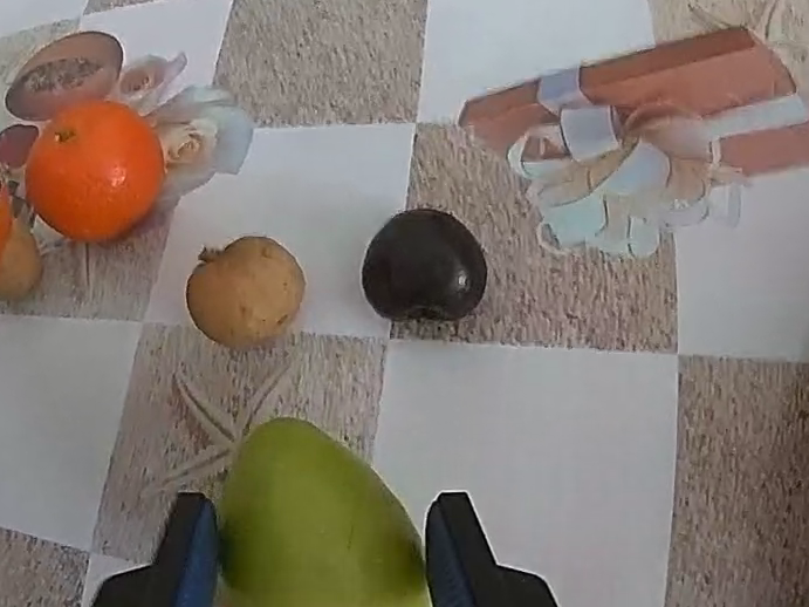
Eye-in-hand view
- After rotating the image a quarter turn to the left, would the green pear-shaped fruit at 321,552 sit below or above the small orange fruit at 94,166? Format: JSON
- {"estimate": "above"}
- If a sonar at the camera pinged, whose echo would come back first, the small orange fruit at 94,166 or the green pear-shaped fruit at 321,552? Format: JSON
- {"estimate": "the green pear-shaped fruit"}
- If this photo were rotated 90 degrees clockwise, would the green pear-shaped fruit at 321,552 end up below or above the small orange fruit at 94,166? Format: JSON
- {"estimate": "below"}
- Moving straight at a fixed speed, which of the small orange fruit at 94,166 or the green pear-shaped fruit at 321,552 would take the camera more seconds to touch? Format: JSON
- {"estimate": "the small orange fruit"}
